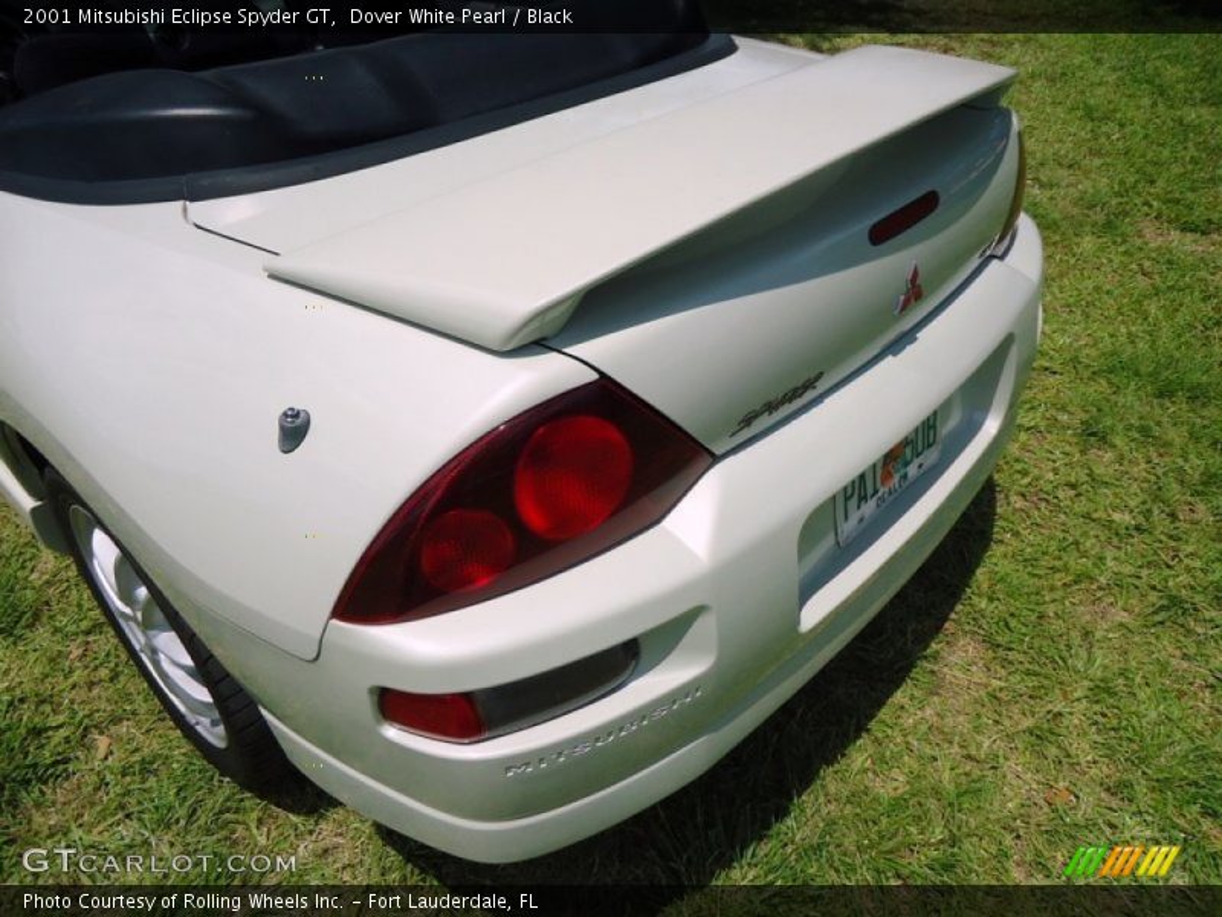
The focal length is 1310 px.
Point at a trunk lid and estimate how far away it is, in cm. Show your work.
Location: (706, 237)
Endpoints: (272, 274), (1011, 176)
Apparent size = √((1011 - 272)² + (274 - 176)²) = 745 px
Actual size ≈ 99.6 cm
Distance from the camera = focal length × actual size / apparent size = 1310 × 99.6 / 745 = 175.1 cm
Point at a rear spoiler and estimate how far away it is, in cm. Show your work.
Location: (620, 199)
Endpoints: (284, 278), (1011, 71)
Apparent size = √((1011 - 284)² + (278 - 71)²) = 756 px
Actual size ≈ 98.7 cm
Distance from the camera = focal length × actual size / apparent size = 1310 × 98.7 / 756 = 171.0 cm
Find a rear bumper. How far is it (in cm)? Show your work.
Location: (682, 609)
Endpoints: (364, 810), (1036, 340)
Apparent size = √((1036 - 364)² + (810 - 340)²) = 820 px
Actual size ≈ 108.5 cm
Distance from the camera = focal length × actual size / apparent size = 1310 × 108.5 / 820 = 173.3 cm
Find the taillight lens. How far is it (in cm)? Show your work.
Location: (524, 505)
Endpoints: (335, 609), (677, 428)
Apparent size = √((677 - 335)² + (609 - 428)²) = 387 px
Actual size ≈ 47.4 cm
Distance from the camera = focal length × actual size / apparent size = 1310 × 47.4 / 387 = 160.4 cm
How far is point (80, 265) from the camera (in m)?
1.98
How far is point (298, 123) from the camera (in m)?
2.04
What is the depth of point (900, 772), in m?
2.27
